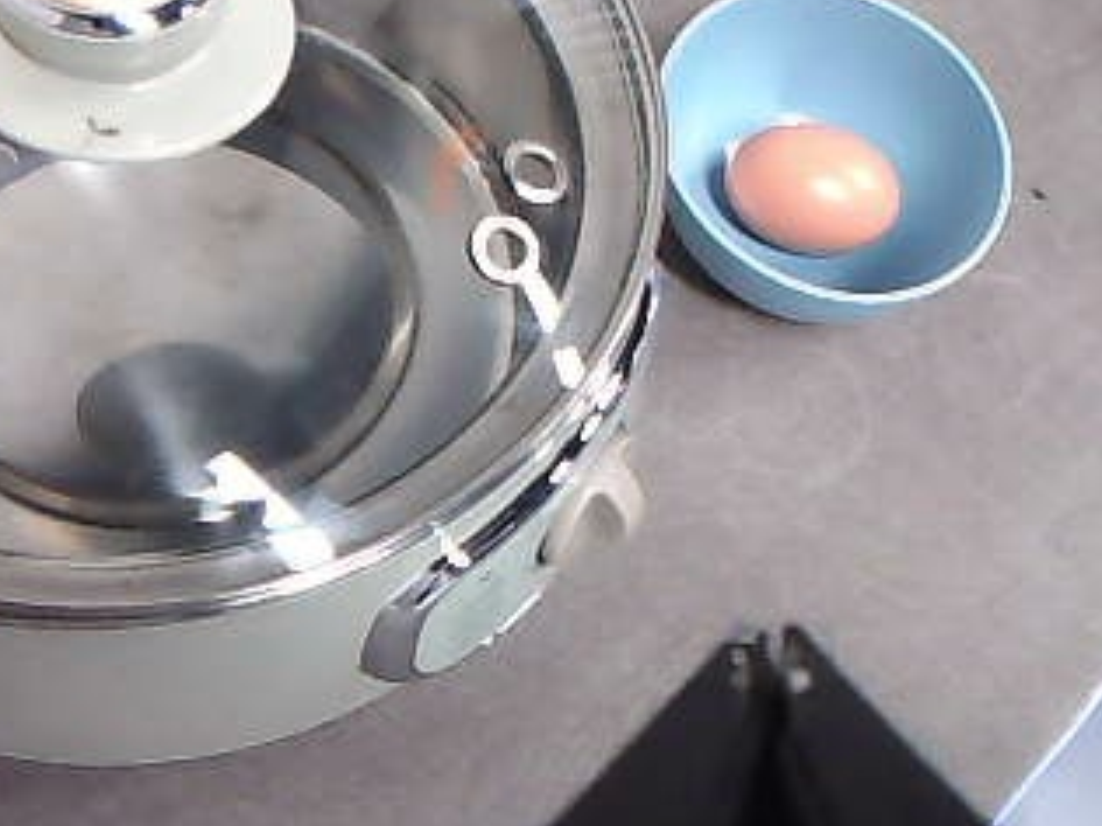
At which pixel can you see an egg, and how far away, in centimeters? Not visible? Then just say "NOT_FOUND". x=816, y=187, 50.9 centimetres
